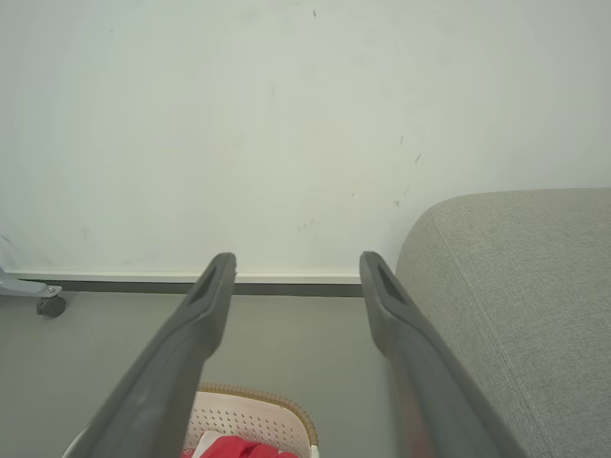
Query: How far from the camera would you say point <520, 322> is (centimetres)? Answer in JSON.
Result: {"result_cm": 25.5}
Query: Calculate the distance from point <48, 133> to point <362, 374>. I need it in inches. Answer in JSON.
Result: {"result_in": 31.7}
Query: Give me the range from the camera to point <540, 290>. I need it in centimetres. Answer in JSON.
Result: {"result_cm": 27.1}
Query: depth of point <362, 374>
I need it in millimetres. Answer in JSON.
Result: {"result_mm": 570}
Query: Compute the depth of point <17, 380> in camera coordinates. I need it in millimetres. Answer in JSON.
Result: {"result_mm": 610}
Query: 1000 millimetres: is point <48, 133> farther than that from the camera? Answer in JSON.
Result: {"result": false}
